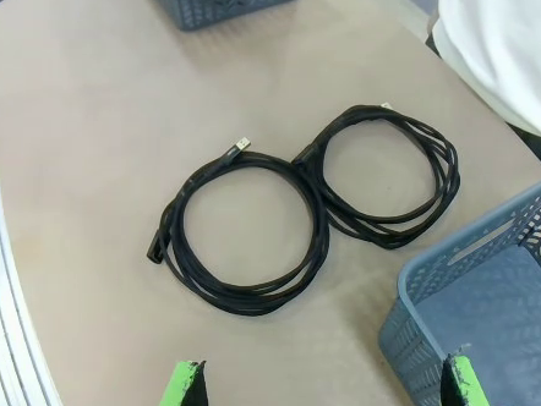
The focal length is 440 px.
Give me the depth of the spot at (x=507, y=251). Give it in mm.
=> 419 millimetres
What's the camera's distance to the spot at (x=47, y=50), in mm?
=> 609 millimetres
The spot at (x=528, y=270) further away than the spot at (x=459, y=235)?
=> yes
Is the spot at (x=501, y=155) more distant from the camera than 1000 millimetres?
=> no
